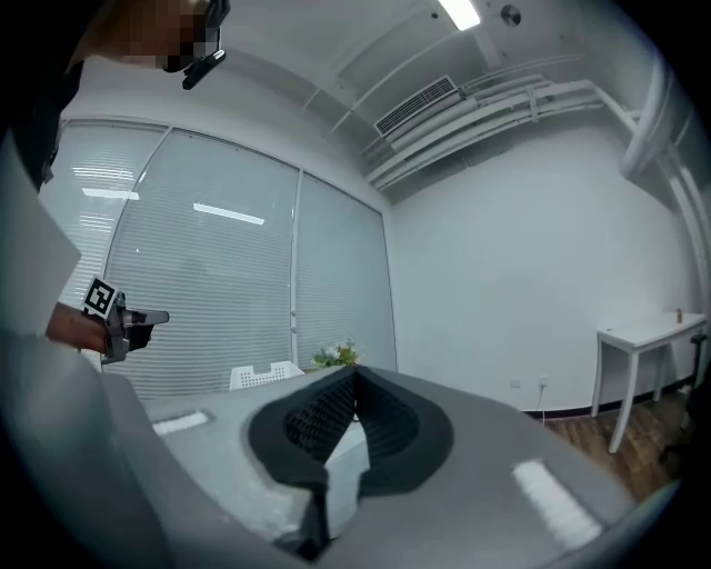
- please estimate depth for the point at (x=233, y=147)
[m] Format: JSON
- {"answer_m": 0.88}
- Let me know the depth of the basket located at (x=263, y=376). [m] Format: JSON
- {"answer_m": 0.63}
- Which is at less depth: the point at (x=321, y=172) or the point at (x=442, y=282)? Format: JSON
- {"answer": "point at (x=321, y=172)"}
- What's the distance from my viewpoint to the point at (x=342, y=300)? [m] Format: JSON
- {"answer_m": 1.35}
- How far off is the basket located at (x=263, y=376) from the point at (x=442, y=282)? [m] Format: JSON
- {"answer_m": 1.71}
